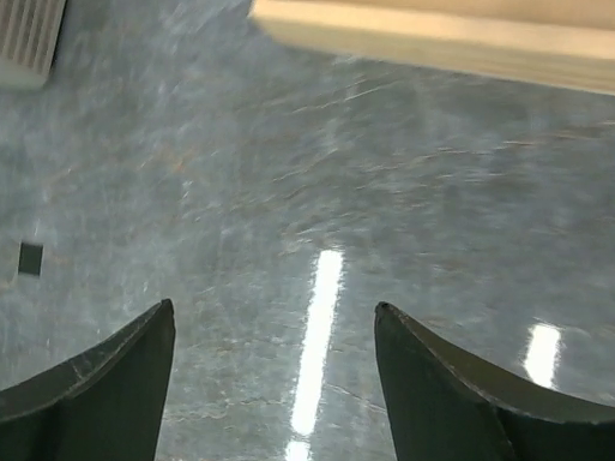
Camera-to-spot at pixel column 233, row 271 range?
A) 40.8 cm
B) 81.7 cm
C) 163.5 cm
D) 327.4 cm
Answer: A) 40.8 cm
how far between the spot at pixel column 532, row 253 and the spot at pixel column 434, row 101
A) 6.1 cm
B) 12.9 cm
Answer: B) 12.9 cm
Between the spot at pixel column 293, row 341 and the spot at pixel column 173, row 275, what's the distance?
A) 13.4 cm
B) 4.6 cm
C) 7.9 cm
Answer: A) 13.4 cm
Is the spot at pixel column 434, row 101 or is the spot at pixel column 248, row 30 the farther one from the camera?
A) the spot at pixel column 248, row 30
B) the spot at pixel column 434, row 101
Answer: A) the spot at pixel column 248, row 30
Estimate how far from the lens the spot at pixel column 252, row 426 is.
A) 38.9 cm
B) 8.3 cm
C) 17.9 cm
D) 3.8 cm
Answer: A) 38.9 cm
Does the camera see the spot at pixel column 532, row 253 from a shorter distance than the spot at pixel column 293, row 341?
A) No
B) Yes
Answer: B) Yes
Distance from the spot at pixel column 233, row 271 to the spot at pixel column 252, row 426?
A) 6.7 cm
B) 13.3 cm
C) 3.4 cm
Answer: B) 13.3 cm
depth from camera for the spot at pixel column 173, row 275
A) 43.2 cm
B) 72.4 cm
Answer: A) 43.2 cm
